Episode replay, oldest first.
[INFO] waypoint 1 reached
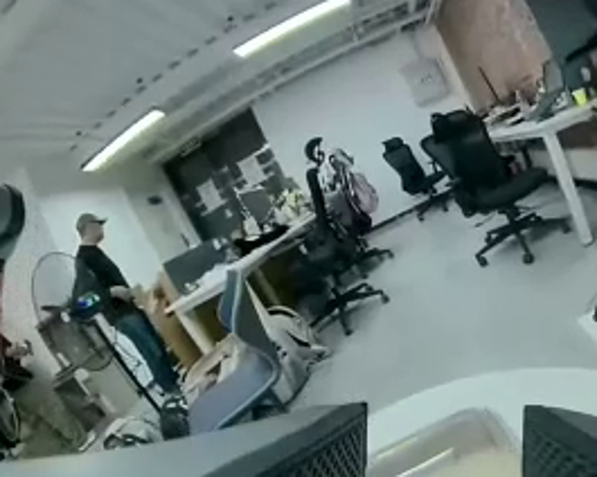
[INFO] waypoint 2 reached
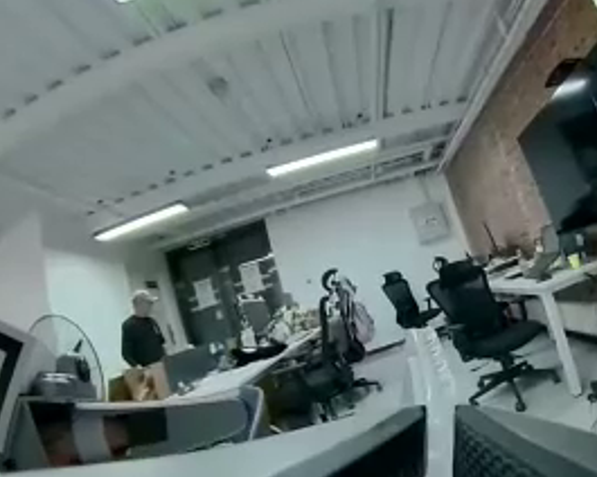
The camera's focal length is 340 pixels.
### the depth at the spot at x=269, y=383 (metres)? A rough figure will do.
~2.6m.

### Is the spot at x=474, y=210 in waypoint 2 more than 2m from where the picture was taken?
Yep.

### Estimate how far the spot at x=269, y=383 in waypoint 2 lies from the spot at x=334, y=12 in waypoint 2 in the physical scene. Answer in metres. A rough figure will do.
~2.5m.

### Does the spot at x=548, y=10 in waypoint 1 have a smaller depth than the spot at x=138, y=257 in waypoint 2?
Yep.

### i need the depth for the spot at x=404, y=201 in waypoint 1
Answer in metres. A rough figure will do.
~4.3m.

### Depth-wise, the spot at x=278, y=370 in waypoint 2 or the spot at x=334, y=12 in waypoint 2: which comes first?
The spot at x=334, y=12 in waypoint 2.

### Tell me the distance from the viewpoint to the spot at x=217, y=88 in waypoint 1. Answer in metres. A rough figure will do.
~4.2m.

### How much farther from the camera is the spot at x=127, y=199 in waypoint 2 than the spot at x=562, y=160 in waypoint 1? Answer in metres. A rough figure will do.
3.0m.

